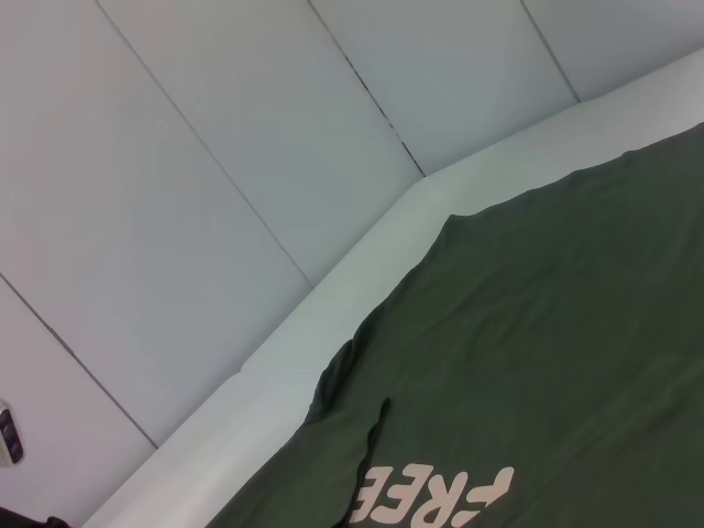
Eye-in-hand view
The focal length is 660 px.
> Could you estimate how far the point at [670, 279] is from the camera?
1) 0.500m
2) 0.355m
1
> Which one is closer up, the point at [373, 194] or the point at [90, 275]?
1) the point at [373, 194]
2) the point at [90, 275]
2
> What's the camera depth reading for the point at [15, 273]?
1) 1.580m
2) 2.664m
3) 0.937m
3
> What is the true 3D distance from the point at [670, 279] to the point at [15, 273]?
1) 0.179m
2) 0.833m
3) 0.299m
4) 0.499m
2
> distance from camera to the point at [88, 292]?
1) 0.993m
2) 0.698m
1
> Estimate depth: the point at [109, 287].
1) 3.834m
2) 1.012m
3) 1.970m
2
